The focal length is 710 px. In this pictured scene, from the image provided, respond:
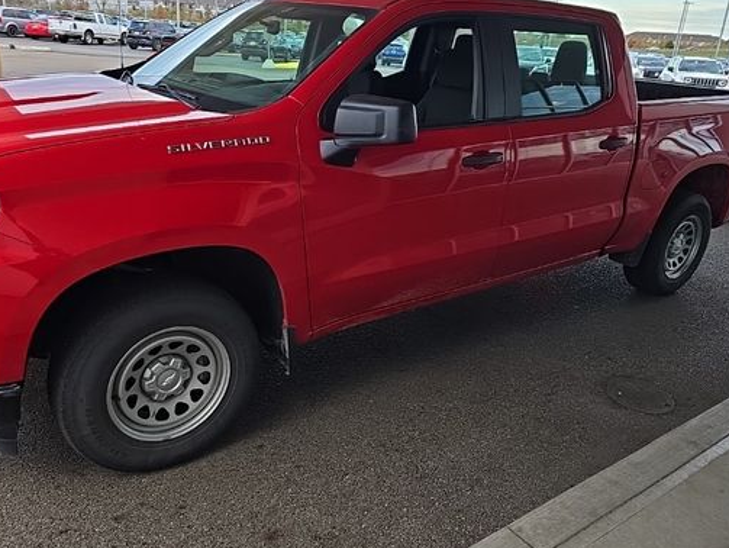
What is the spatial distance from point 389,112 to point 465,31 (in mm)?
1125

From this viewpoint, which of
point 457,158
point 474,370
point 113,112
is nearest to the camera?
point 113,112

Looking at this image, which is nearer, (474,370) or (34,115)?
(34,115)

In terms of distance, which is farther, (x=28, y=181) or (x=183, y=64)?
(x=183, y=64)

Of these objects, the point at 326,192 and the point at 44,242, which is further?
the point at 326,192

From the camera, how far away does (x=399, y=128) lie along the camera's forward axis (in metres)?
2.84

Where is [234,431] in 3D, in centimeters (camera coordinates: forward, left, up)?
(334, 61, -74)

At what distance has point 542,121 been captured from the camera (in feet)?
12.7

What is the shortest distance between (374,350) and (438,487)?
1.36m

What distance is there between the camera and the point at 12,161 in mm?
2321

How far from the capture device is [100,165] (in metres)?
2.46

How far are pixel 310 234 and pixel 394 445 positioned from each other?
107cm

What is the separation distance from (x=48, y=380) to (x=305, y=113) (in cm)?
147

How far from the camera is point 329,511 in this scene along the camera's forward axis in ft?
9.35

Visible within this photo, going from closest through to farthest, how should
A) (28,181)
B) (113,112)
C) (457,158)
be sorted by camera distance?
(28,181) → (113,112) → (457,158)

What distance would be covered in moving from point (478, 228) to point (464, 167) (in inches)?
15.6

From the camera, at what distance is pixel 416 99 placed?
3910mm

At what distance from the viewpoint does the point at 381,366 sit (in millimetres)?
4095

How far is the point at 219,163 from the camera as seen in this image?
272 cm

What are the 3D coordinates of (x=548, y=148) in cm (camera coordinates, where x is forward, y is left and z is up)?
(391, -101, 69)

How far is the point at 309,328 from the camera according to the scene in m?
3.29

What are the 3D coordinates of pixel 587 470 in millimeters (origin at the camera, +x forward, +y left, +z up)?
(3215, -999, -879)

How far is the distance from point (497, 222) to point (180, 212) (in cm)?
185
